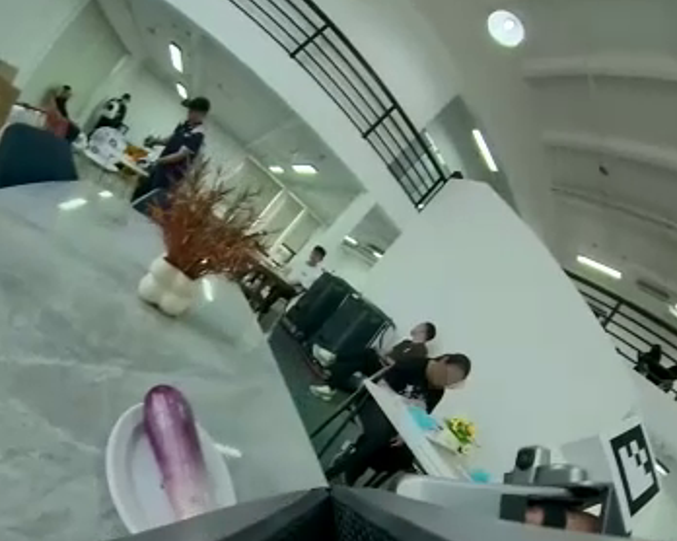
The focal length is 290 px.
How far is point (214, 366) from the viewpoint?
0.45 m

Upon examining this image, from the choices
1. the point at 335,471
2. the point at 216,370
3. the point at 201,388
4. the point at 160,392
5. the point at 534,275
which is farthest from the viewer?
the point at 534,275

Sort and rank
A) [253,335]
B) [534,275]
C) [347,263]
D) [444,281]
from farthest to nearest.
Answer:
[347,263] > [444,281] > [534,275] > [253,335]

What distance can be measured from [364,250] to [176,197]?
18.620 ft

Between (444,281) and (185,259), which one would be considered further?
(444,281)

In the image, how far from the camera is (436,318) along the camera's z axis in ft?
11.44

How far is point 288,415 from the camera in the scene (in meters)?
0.48

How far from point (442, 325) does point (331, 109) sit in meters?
3.23

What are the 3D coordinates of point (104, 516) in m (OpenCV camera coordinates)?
(-0.174, 0.168, 0.128)

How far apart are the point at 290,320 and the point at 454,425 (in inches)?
122.16

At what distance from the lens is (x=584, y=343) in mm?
2263

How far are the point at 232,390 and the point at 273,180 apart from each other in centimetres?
674.7

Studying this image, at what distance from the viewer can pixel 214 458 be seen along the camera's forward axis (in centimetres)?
26.8

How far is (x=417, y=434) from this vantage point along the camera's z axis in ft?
3.24

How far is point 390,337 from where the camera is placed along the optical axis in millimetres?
3602

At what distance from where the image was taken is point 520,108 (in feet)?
16.80

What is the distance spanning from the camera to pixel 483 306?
319.8 centimetres

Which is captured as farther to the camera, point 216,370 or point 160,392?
point 216,370

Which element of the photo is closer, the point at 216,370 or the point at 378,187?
the point at 216,370

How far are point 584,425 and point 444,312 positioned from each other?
6.399 ft

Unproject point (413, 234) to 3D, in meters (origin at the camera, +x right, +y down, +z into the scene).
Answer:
(1.206, -0.603, 4.839)

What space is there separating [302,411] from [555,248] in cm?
793.7

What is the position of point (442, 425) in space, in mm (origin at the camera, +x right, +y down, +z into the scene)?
(524, 733, 1265)
